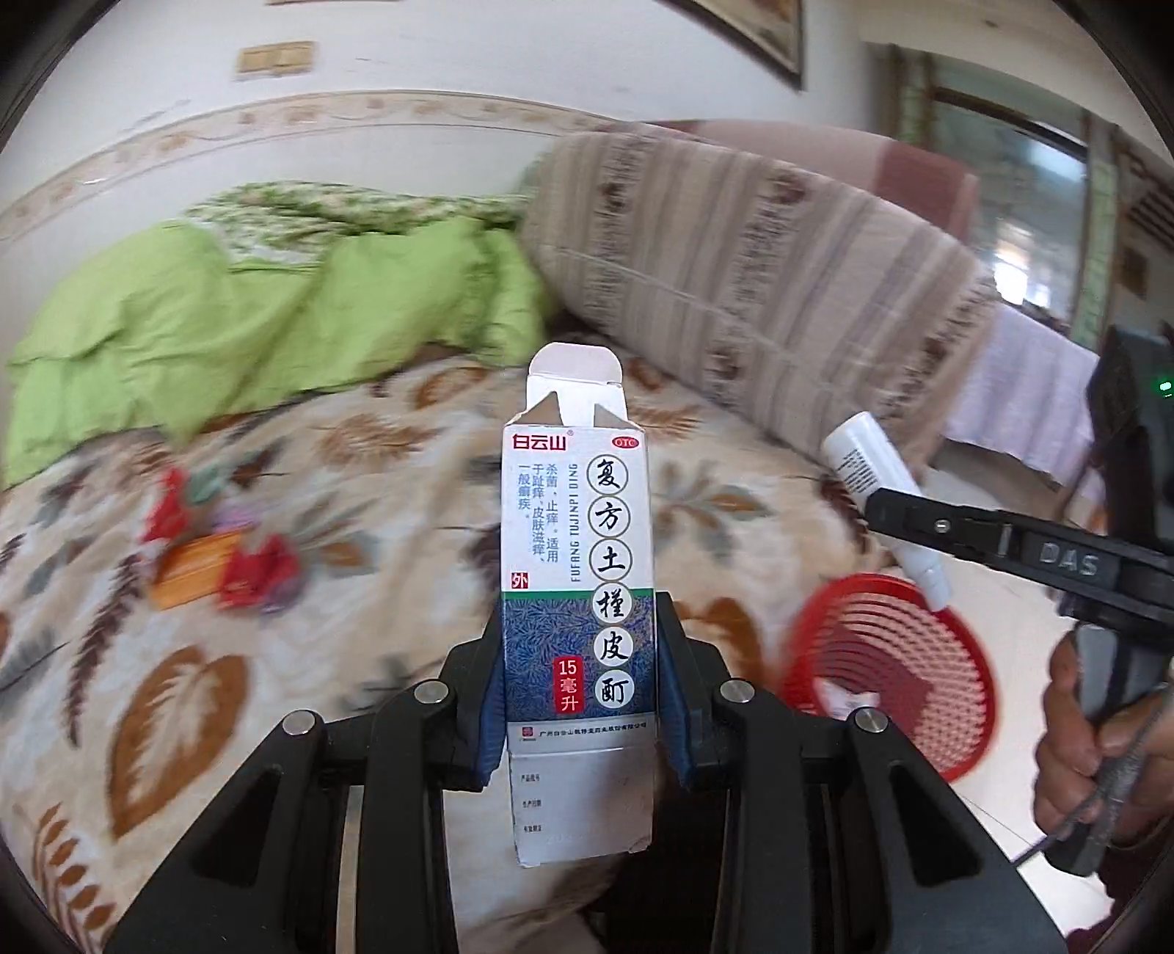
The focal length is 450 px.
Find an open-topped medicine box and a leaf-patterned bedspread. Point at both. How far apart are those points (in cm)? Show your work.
Open-topped medicine box: pixel (579, 573), depth ~ 9.7 cm
Leaf-patterned bedspread: pixel (352, 470), depth ~ 44.0 cm
Offset in the image plane ~ 25.1 cm
Depth offset = 44.0 - 9.7 = 34.3 cm
Straight-line distance = sqrt(offset in the image plane**2 + depth offset**2) = sqrt(25.1**2 + 34.3**2) = 42.5 cm
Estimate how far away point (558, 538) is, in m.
0.098
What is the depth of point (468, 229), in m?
0.739
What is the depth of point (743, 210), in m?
0.472
